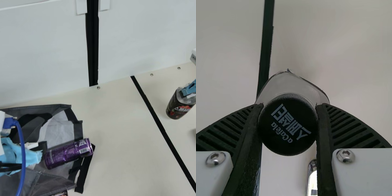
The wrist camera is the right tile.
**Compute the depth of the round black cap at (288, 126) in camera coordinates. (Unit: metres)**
roughly 0.098 metres

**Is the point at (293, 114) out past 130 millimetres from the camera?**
no

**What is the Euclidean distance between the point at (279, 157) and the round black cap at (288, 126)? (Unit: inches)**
roughly 8.9 inches

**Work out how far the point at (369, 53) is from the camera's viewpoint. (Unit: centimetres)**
roughly 29.3 centimetres

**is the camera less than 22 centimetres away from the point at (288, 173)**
no

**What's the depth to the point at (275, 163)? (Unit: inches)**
roughly 11.9 inches

